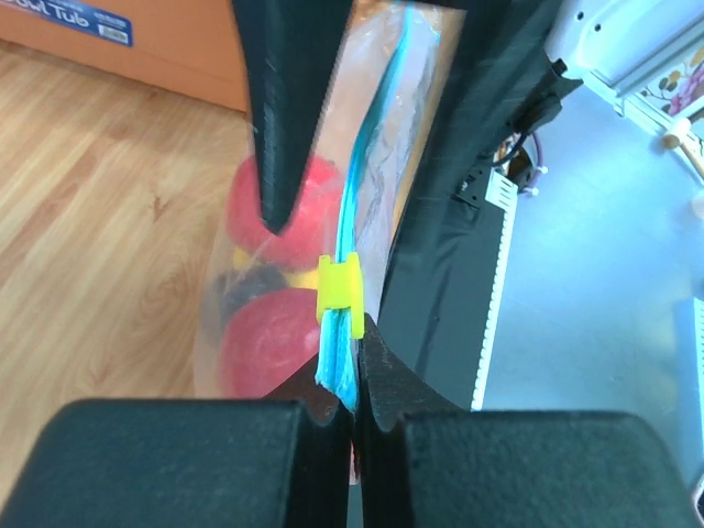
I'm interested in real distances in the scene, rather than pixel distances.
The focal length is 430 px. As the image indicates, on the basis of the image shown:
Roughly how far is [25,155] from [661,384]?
0.70 m

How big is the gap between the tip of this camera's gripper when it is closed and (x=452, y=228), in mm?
343

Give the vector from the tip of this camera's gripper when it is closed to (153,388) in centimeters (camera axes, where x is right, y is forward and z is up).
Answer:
(-14.8, 15.9, -6.7)

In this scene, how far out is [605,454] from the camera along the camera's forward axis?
0.102 ft

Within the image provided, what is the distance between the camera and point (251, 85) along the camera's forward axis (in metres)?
0.09

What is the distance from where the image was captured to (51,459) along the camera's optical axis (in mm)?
31

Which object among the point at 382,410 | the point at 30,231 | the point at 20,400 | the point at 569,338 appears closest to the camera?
the point at 382,410

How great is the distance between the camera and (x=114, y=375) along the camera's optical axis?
300 millimetres

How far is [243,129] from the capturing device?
407mm

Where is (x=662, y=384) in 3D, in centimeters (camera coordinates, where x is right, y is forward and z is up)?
(38.0, 53.1, -14.7)

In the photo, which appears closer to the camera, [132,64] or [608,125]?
[132,64]

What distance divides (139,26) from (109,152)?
0.339 feet

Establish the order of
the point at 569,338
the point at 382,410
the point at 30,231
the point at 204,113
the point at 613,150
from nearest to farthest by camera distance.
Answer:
the point at 382,410 → the point at 30,231 → the point at 204,113 → the point at 569,338 → the point at 613,150

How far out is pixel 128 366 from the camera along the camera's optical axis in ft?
1.00

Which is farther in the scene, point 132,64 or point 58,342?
point 132,64

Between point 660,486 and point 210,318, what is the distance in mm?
341

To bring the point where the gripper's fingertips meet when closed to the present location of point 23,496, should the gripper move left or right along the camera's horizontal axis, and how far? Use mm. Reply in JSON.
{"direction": "left", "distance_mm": 22}

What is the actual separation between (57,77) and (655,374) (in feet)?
2.32

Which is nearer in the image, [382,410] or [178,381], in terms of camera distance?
[382,410]

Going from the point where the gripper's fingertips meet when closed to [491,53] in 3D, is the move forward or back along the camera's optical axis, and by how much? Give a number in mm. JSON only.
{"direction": "back", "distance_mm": 70}

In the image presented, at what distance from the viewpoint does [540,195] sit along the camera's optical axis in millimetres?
551

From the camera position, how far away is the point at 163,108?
0.38m

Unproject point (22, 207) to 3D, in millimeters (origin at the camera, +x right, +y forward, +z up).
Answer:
(-246, 310, 44)

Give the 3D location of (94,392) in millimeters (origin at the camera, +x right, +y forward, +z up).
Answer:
(-183, 292, -86)

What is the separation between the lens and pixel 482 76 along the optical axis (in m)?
0.08

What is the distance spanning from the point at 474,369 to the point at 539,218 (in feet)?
0.74

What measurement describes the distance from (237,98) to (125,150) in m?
0.10
